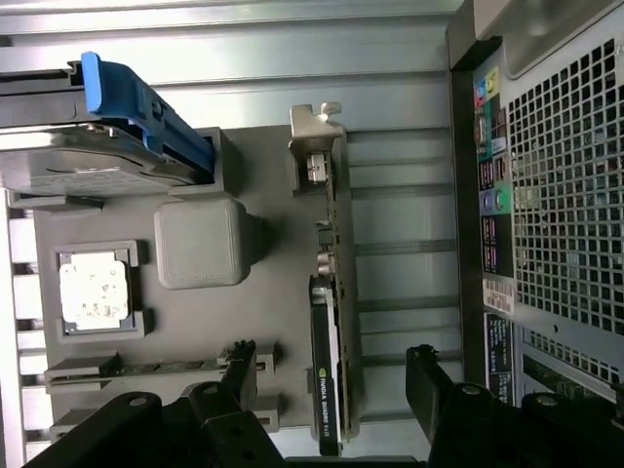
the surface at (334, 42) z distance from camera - 27 cm
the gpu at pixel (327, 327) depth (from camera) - 19 cm
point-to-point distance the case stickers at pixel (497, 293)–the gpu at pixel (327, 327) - 12 cm
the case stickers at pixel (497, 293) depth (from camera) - 24 cm
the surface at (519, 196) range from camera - 21 cm
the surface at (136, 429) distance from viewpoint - 9 cm
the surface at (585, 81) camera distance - 15 cm
